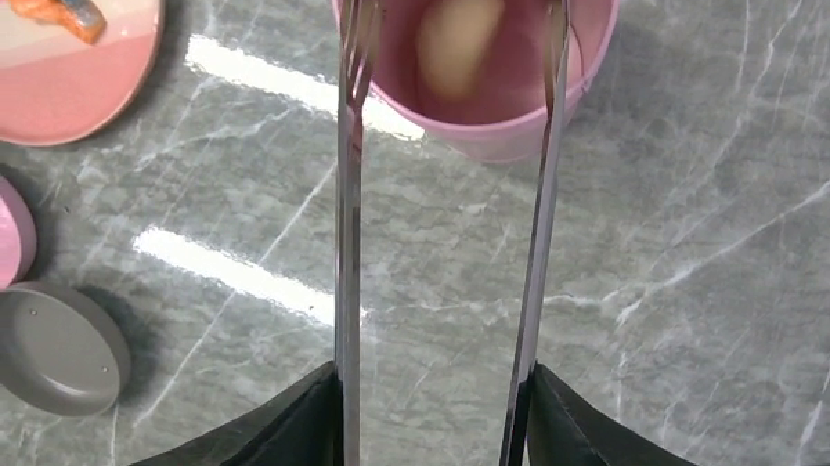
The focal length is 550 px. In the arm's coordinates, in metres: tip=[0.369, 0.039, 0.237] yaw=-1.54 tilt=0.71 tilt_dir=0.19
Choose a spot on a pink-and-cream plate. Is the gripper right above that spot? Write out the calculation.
Pink-and-cream plate: pixel (65, 87)
Spot straight below the gripper: (496, 275)
Gap right in the image ≈ -0.301 m
Gap up in the image ≈ 0.130 m
Image right, in the arm's axes = (cos(yaw), sin(yaw)) = (cos(-1.54), sin(-1.54)) = (0.031, -1.000)
Image up, in the arm's axes = (-sin(yaw), cos(yaw)) = (1.000, 0.031)
Move = gap right × image right + gap up × image up = -0.301 × (0.031, -1.000) + 0.130 × (1.000, 0.031) = (0.121, 0.305) m
New position = tip + move = (0.369, 0.039) + (0.121, 0.305) = (0.490, 0.344) m
Length of the move = √(0.121² + 0.305²) = 0.328 m
Lined up (within 0.02 m)? 0.328 ≥ 0.02, so no
